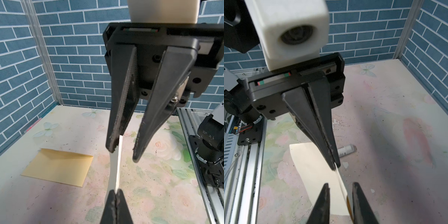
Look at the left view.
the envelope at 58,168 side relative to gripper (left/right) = left
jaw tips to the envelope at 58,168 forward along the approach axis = 26.6 cm
